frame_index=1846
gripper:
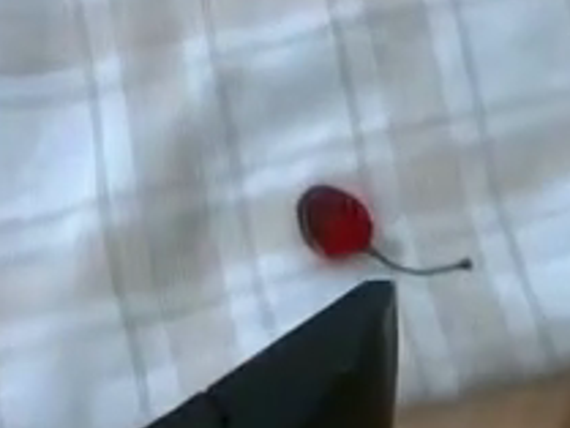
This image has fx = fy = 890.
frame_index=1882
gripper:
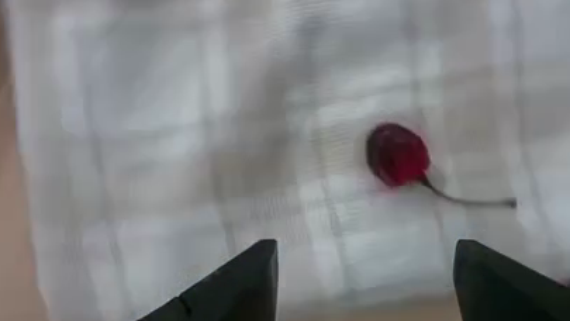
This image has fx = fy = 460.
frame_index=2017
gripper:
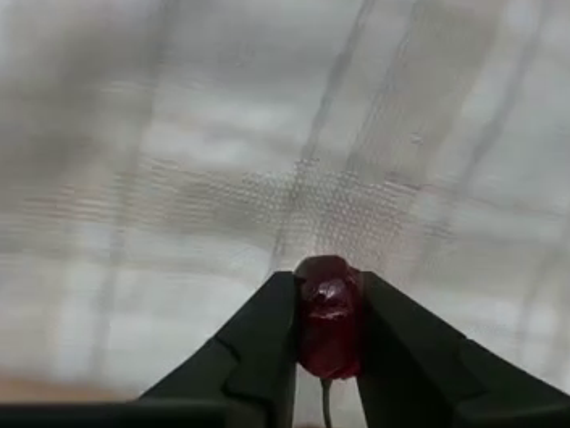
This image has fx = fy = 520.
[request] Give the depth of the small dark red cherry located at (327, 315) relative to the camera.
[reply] approximately 92 mm
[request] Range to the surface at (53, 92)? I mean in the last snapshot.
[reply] approximately 107 mm
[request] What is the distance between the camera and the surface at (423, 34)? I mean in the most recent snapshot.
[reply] approximately 114 mm
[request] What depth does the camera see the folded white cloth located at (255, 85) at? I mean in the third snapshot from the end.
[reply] approximately 282 mm
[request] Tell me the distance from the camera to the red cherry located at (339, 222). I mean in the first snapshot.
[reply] approximately 262 mm
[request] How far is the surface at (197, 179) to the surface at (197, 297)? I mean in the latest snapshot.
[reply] approximately 31 mm
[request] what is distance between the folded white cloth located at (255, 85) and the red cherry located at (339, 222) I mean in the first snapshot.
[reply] approximately 53 mm
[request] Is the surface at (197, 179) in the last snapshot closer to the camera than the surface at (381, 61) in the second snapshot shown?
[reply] yes
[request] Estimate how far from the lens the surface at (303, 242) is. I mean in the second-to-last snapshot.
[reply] approximately 162 mm
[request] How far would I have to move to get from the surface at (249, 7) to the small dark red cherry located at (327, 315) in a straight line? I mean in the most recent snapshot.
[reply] approximately 64 mm
